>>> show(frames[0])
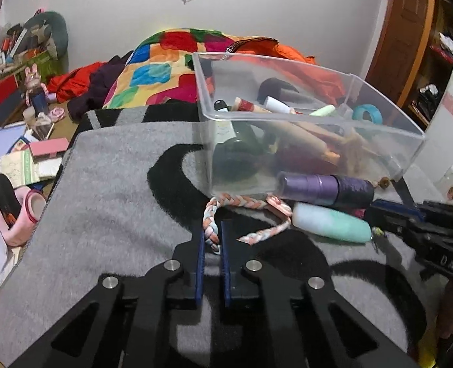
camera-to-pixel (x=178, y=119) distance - 22.7 centimetres
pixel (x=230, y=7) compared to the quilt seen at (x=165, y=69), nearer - the quilt seen at (x=165, y=69)
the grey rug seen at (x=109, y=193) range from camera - 13.8 centimetres
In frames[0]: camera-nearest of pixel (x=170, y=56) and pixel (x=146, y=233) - pixel (x=146, y=233)
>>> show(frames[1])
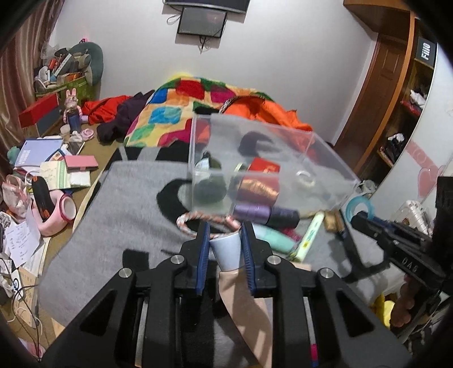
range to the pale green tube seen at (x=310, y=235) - 20.3 centimetres
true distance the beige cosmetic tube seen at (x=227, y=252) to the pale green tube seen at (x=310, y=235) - 14.8 centimetres
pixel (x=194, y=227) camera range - 19.9 centimetres
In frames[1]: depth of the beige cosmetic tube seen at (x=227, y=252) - 10.6 centimetres
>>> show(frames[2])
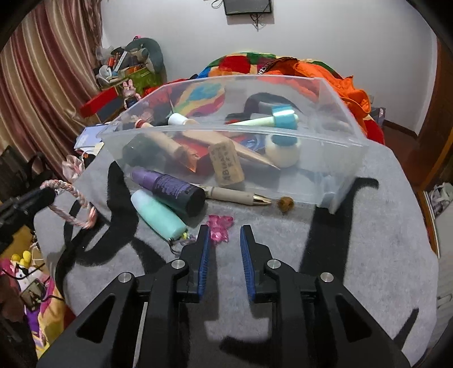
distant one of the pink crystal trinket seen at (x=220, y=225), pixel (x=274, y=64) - pixel (x=274, y=64)
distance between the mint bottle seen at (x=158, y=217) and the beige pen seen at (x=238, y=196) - 7.1 centimetres
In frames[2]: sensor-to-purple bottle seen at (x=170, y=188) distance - 14.2 centimetres
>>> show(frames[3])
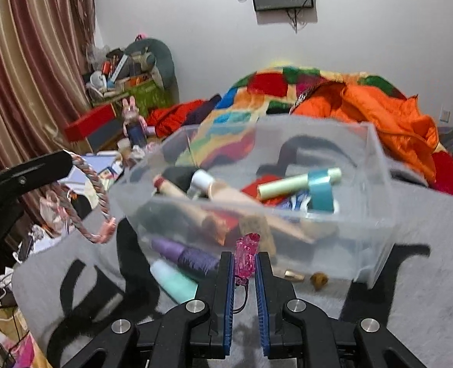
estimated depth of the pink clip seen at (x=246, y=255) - 12.2 centimetres
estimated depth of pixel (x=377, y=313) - 13.8 centimetres
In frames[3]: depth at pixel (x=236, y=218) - 17.1 centimetres
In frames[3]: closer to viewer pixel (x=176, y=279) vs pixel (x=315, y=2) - pixel (x=176, y=279)
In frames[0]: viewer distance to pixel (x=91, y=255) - 10.4 centimetres
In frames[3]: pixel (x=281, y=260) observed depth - 18.4 centimetres
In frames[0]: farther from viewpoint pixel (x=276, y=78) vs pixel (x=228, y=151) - pixel (x=276, y=78)
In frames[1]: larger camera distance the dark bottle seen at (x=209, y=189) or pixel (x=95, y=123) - pixel (x=95, y=123)
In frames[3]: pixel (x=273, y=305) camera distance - 7.5 centimetres
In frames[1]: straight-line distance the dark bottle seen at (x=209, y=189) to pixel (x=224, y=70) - 170.0 centimetres
